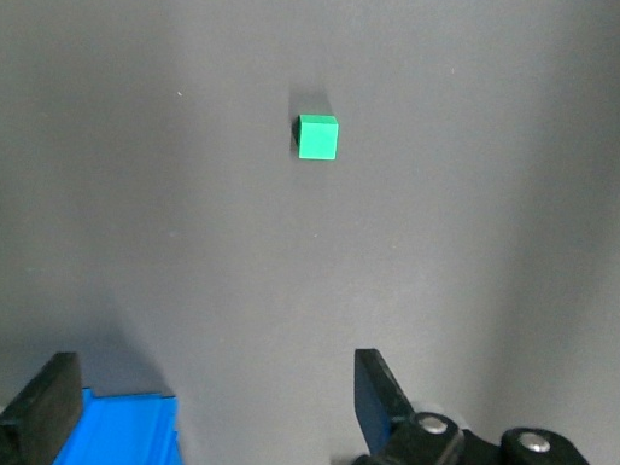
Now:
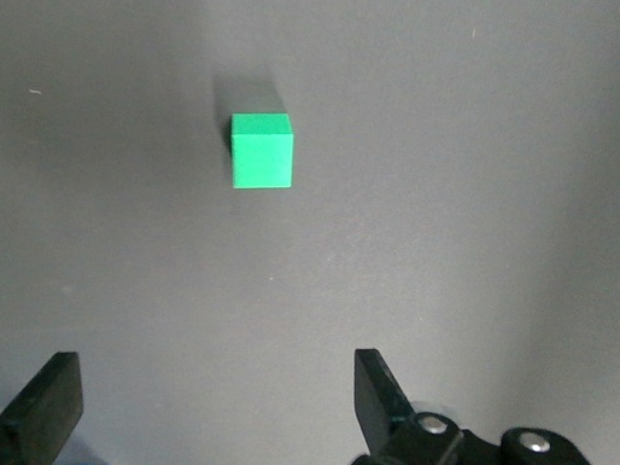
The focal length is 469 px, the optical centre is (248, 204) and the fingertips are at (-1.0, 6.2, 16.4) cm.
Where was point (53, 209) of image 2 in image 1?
[174, 173]
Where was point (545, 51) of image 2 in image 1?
[499, 85]
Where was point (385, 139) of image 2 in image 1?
[396, 136]
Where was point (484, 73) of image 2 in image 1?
[460, 96]
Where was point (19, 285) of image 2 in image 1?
[140, 229]
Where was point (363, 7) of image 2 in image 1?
[384, 52]
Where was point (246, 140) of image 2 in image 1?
[308, 126]
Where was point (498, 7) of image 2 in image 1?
[467, 56]
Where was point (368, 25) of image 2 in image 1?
[387, 63]
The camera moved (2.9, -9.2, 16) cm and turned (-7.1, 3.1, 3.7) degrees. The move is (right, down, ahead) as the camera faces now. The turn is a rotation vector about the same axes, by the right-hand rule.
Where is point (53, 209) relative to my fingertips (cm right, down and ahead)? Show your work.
Match in image 1: (174, 173)
Lens distortion: small
With the camera's turn undone = (174, 173) rotated by (7.1, -3.1, -3.7) degrees = (143, 119)
Parallax in x = 143 − 53 = 90 px
Pixels from centre = 143 − 248 = -105 px
Depth = (focal length × move right − pixels from centre × move ahead) ÷ parallax = (469 × 2.9 − (-105) × 16) ÷ 90 = (1360.1 − (-1680)) ÷ 90 = 3040.1 ÷ 90 = 33.8 cm
Right of the camera = (x − centre x) × depth ÷ focal length = (53 − 248) × 33.8 ÷ 469 = -14.1 cm
Down from the camera = (y − centre y) × depth ÷ focal length = (209 − 204) × 33.8 ÷ 469 = 0.4 cm
Offset = (right, down, depth) − fingertips = (-14.1, 0.4, 33.8) − (-1.0, 6.2, 16.4) = (-13.1, -5.8, 17.4) cm
Would the fingertips close on that exact spot? no
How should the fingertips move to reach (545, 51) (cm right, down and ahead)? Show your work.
Match in image 1: (499, 85)
Lens distortion: small
With the camera's turn undone = (499, 85) rotated by (7.1, -3.1, -3.7) degrees = (467, 9)
Parallax in x = 467 − 545 = -78 px
Pixels from centre = 467 − 248 = 219 px
Depth = (focal length × move right − pixels from centre × move ahead) ÷ parallax = (469 × 2.9 − 219 × 16) ÷ (-78) = (1360.1 − 3504) ÷ (-78) = -2143.9 ÷ (-78) = 27.5 cm
Right of the camera ≈ 17.7 cm
Down from the camera ≈ -9.1 cm
Offset = (right, down, depth) − fingertips = (17.7, -9.1, 27.5) − (-1.0, 6.2, 16.4) = (18.7, -15.3, 11.1) cm
Would the fingertips close on that exact spot? no
